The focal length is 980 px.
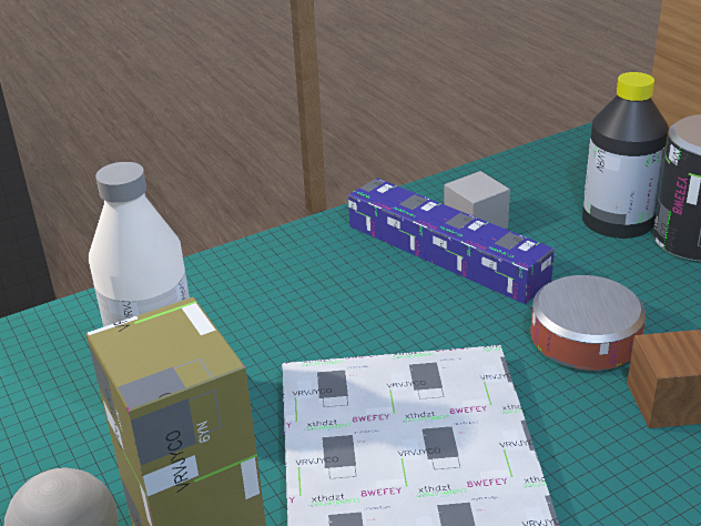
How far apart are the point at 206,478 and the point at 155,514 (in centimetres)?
3.0

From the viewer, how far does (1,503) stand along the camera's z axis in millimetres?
659

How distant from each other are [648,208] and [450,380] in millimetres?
284

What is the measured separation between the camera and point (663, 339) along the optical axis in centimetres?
69.9

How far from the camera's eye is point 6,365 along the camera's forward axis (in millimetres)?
778

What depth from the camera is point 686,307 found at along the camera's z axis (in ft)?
2.64

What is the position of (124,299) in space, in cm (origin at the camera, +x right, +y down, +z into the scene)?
(-14.8, 2.4, 64.4)

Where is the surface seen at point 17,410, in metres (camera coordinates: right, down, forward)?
(-0.249, 0.110, 0.735)

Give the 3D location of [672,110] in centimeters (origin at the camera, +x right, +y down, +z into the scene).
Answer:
(36.3, -17.2, 110.8)

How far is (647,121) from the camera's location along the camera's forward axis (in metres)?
0.84

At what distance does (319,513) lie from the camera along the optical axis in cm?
62.3

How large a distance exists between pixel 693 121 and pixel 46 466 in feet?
1.93

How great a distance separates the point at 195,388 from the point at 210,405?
1.5cm

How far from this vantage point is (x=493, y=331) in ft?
2.59

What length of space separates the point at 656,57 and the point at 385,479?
67.4 centimetres

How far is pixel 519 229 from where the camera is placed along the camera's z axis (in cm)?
91.3

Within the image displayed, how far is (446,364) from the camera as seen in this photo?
0.74 meters
